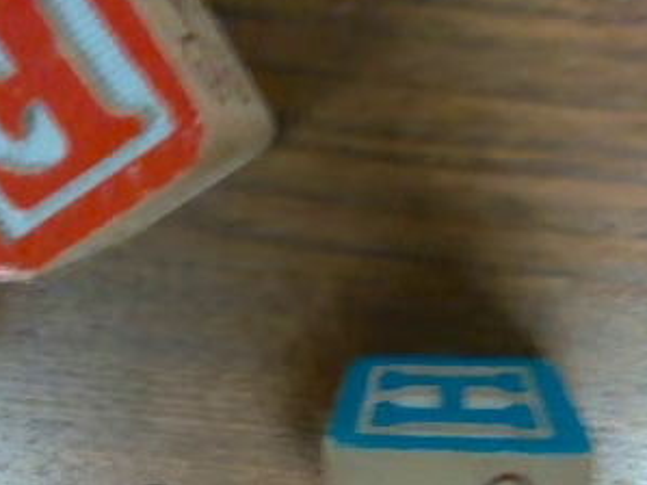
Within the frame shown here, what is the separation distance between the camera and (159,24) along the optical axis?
73mm

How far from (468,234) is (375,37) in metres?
0.03

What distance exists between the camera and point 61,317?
0.372 feet

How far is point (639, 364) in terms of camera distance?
0.328 ft

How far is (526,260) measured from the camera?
0.10 m

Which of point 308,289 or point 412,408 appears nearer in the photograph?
point 412,408

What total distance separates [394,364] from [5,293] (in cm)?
6.2

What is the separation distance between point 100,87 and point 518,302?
0.06 meters

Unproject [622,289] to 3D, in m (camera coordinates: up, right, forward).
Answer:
(-0.007, 0.044, 0.099)

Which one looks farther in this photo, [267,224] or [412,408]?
[267,224]

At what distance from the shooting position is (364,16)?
3.86 inches

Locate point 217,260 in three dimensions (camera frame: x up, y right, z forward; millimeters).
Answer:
(-3, -16, 108)

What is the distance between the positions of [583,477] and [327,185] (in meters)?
0.05

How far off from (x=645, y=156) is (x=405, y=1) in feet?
0.13

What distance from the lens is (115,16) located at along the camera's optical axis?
0.07 metres

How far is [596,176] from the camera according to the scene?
0.317 feet

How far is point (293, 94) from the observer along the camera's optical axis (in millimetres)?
101

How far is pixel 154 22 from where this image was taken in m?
0.07

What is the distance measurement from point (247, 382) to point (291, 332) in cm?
1.1

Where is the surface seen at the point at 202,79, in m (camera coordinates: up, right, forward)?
(0.017, -0.013, 0.077)
